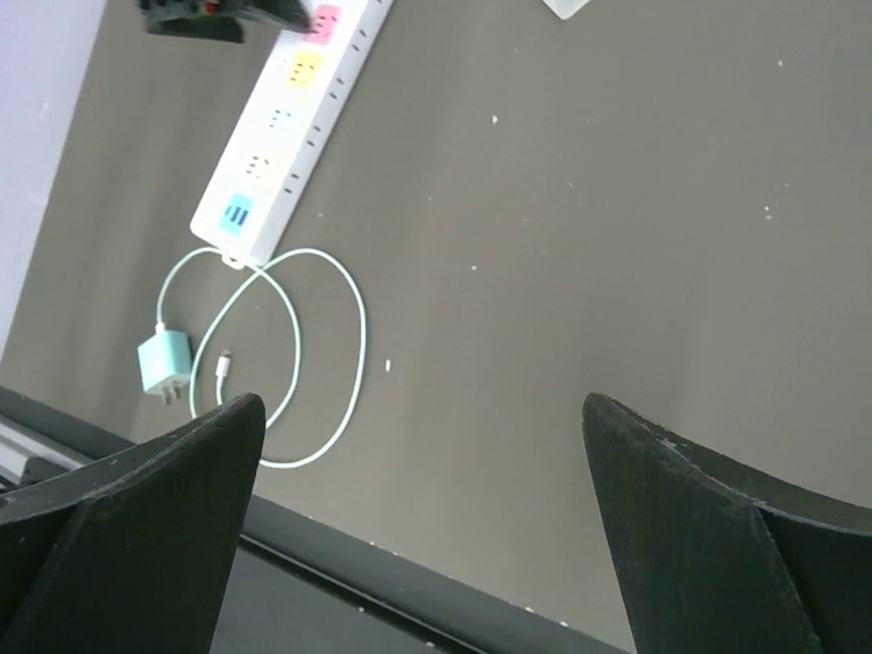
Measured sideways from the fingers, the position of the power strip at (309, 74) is 9.6 cm to the left.
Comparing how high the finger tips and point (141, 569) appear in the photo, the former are higher.
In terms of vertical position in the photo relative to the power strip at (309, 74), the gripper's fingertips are further down.
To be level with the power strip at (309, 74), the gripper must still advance 34.9 cm.
